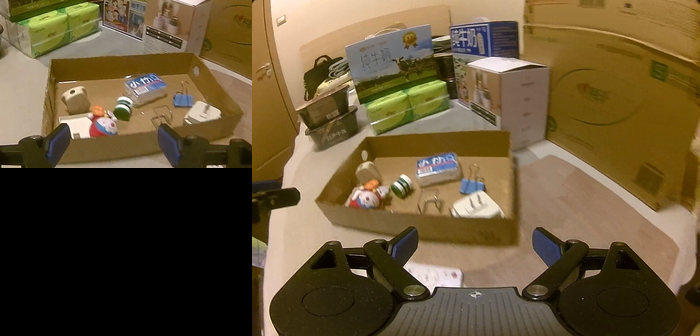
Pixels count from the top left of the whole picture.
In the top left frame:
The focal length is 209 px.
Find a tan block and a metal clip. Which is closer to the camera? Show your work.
Tan block: pixel (75, 98), depth ≈ 35.2 cm
Metal clip: pixel (162, 114), depth ≈ 39.0 cm
Depths: 35.2 < 39.0
Closer: tan block
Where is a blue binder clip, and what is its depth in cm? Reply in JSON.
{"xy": [182, 100], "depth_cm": 40.6}
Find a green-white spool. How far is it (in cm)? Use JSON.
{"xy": [123, 108], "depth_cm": 35.9}
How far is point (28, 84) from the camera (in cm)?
44.2
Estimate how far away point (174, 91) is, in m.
0.447
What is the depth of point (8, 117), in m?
0.357
